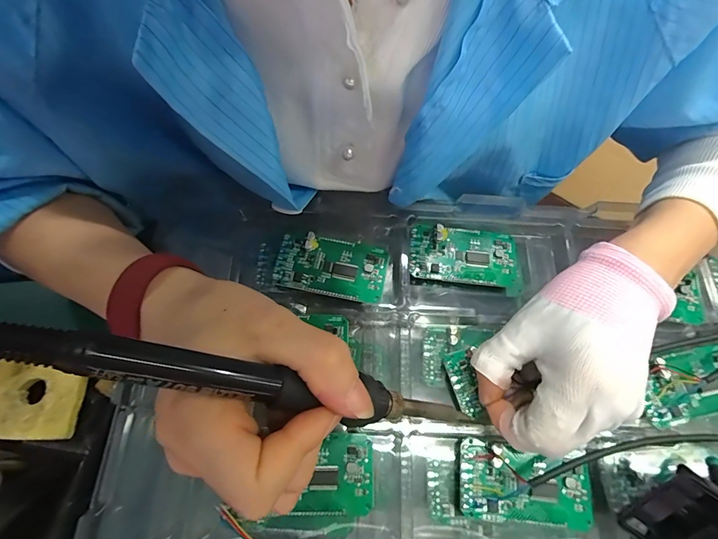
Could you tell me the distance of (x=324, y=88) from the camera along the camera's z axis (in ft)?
0.678

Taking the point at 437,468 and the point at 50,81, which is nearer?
the point at 50,81

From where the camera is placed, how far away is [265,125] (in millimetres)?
193

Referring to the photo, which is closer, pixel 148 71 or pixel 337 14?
pixel 148 71

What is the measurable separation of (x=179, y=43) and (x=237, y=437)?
0.154 m

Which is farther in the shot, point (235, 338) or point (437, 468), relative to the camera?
point (437, 468)

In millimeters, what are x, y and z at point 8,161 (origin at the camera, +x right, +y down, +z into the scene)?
(-180, -56, 196)

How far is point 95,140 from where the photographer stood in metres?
0.216

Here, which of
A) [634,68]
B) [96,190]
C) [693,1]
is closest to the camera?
[693,1]

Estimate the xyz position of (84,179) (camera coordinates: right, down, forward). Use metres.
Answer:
(-0.161, -0.053, 0.224)

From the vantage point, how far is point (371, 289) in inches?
9.94

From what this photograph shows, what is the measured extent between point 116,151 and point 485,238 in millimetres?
244

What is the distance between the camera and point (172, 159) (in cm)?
25.7

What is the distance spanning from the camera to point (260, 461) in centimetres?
12.4

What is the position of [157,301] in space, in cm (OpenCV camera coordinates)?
(-9.1, 1.5, 17.4)

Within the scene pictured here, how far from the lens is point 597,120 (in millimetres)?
237

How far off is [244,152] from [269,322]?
9.5cm

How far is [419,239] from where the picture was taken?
26.9 centimetres

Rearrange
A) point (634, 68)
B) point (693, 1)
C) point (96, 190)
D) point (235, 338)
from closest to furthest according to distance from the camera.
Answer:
point (235, 338)
point (693, 1)
point (634, 68)
point (96, 190)

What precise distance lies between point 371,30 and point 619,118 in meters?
0.160

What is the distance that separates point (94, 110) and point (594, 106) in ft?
0.941

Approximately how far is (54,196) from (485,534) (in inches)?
12.55

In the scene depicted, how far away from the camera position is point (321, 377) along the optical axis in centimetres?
14.0
